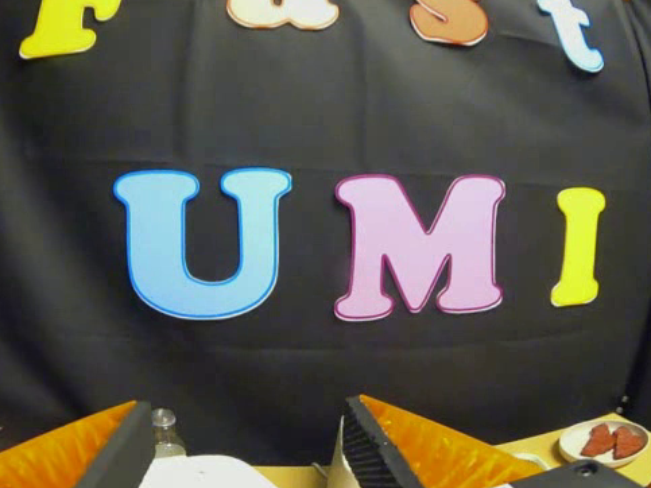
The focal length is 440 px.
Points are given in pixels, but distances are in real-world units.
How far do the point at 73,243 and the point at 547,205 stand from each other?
3.081 ft

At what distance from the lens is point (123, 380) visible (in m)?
0.722

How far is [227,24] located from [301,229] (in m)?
0.484

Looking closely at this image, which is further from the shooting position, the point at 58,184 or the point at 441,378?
the point at 441,378

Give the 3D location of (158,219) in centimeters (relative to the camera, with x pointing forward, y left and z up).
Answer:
(72.7, 29.8, 4.9)

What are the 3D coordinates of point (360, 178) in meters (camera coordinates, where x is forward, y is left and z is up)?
(0.782, -0.066, 0.135)

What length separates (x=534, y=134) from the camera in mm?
807

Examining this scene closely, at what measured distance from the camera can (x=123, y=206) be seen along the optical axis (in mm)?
717

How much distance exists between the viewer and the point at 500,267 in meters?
0.807

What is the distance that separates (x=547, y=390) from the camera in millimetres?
781

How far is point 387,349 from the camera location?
80.8 cm

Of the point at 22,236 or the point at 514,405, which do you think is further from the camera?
the point at 514,405

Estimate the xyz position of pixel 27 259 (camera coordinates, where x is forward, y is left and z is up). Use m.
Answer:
(0.682, 0.566, -0.046)

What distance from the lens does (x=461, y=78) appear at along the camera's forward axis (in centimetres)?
81.3

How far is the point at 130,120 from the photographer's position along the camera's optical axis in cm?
71.0

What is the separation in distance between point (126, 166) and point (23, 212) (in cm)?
23.8

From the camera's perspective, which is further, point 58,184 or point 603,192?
point 603,192

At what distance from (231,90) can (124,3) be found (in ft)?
1.109

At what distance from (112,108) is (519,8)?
3.144 feet

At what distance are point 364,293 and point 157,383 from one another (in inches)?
17.20

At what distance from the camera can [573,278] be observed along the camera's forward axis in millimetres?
796
